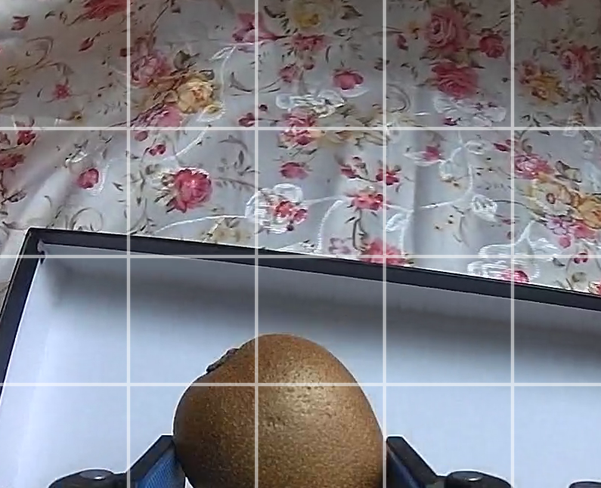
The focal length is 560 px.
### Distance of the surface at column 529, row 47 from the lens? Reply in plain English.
The estimated depth of the surface at column 529, row 47 from the camera is 31.8 centimeters.

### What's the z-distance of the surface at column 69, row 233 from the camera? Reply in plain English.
From where the picture was taken, the surface at column 69, row 233 is about 22.7 centimeters away.

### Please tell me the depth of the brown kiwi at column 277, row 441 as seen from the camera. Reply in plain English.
By my estimate, the brown kiwi at column 277, row 441 is 11.7 centimeters from the camera.

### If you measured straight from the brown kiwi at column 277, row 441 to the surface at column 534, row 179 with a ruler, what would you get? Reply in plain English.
Straight-line distance, the brown kiwi at column 277, row 441 to the surface at column 534, row 179: 23.9 centimeters.

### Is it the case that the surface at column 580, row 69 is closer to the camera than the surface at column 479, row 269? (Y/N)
N

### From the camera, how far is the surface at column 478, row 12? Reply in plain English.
The range from the camera to the surface at column 478, row 12 is 30.8 centimeters.

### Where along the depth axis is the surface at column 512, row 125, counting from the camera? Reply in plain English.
Along the camera's viewing axis, the surface at column 512, row 125 is 32.2 centimeters out.

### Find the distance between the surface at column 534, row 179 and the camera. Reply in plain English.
The distance from the camera to the surface at column 534, row 179 is 29.7 centimeters.

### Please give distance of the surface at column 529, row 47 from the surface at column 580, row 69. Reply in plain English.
In the real scene, the surface at column 529, row 47 and the surface at column 580, row 69 are separated by 3.8 centimeters, point to point.

